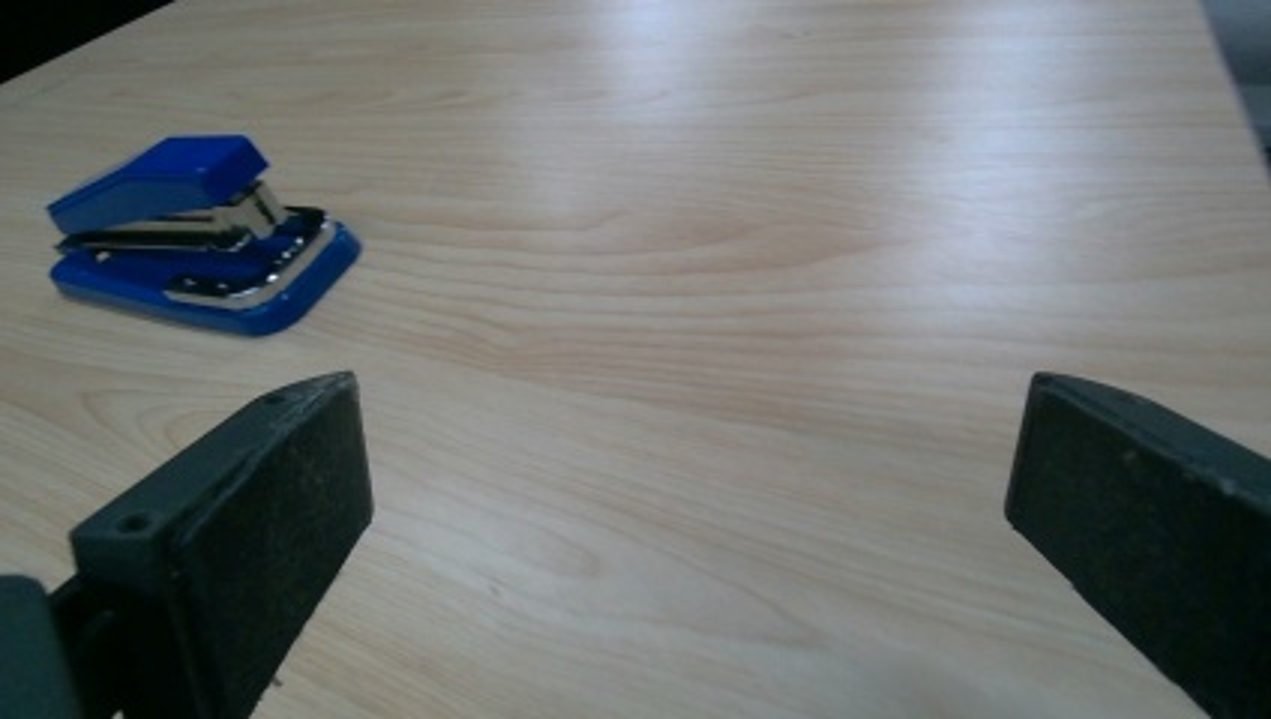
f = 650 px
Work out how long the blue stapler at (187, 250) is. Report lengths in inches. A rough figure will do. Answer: 5in.
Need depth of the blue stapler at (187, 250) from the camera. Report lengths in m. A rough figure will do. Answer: 0.24m.
